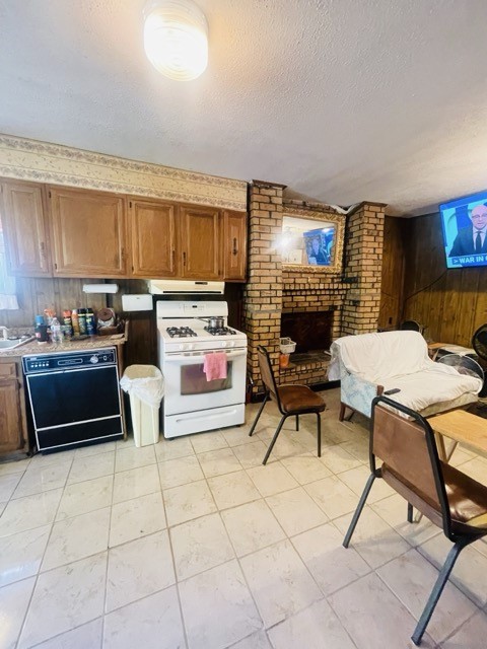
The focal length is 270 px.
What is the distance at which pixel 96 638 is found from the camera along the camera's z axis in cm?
110

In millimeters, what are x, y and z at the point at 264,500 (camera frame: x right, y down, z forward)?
(139, 1180, 1818)

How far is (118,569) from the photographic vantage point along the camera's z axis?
4.48 feet

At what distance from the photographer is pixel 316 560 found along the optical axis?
4.69 ft

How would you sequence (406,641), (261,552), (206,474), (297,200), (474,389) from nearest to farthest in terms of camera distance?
(406,641)
(261,552)
(206,474)
(474,389)
(297,200)

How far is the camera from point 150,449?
2.37 metres

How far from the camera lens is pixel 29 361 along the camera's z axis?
2.07m

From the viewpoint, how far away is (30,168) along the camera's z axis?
7.25 ft

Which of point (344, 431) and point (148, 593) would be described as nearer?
point (148, 593)

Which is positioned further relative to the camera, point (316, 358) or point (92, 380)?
point (316, 358)

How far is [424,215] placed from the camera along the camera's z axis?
4109mm

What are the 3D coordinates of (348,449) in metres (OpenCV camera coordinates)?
(0.93, 1.11, 2.40)

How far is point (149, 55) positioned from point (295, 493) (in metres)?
2.58

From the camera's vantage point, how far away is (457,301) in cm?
382

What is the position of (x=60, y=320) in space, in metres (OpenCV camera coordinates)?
(-1.78, -0.03, 2.63)

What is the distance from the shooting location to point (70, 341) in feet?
7.54

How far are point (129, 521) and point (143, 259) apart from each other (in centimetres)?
210

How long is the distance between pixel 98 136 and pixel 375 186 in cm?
272

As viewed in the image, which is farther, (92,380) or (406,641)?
(92,380)

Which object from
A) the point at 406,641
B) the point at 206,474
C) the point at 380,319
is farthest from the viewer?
the point at 380,319

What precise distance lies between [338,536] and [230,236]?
2.67 m

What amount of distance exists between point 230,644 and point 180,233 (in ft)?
9.21

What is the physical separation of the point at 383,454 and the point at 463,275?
362cm
